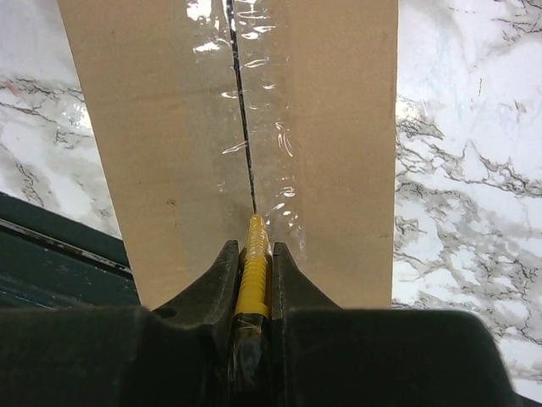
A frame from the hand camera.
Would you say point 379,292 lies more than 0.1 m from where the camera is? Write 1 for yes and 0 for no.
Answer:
1
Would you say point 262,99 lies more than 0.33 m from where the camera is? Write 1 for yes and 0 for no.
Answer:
0
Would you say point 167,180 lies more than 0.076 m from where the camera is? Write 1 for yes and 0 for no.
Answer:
1
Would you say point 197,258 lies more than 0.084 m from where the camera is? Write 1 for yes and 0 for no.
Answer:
1
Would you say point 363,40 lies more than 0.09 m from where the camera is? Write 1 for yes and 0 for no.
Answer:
1
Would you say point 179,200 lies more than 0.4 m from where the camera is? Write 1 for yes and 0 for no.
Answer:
0
